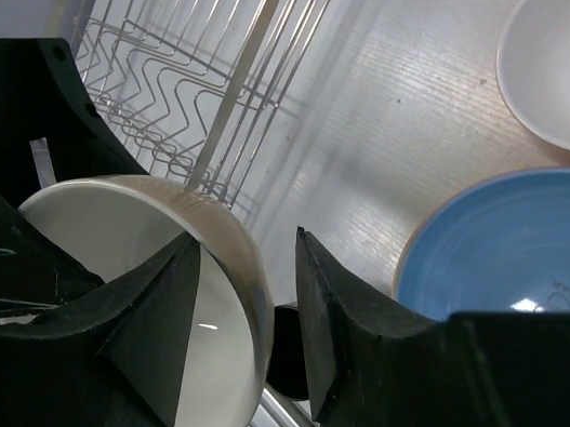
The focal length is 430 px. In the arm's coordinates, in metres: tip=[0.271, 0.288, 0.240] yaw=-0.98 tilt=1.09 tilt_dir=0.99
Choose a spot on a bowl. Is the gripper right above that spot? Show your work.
Bowl: pixel (547, 58)
Where the gripper would land: (246, 238)
Offset right in the image ≈ 0.080 m
Offset up in the image ≈ 0.112 m
Image right, in the arm's axes = (cos(yaw), sin(yaw)) = (cos(-0.98), sin(-0.98)) = (0.557, -0.830)
Image up, in the arm's axes = (-sin(yaw), cos(yaw)) = (0.830, 0.557)
Move = offset right × image right + offset up × image up = 0.080 × (0.557, -0.830) + 0.112 × (0.830, 0.557) = (0.138, -0.004) m
New position = tip + move = (0.271, 0.288) + (0.138, -0.004) = (0.409, 0.284) m
Distance to move = √(0.138² + (-0.004)²) = 0.138 m
Lined up (within 0.02 m)? 0.138 ≥ 0.02, so no
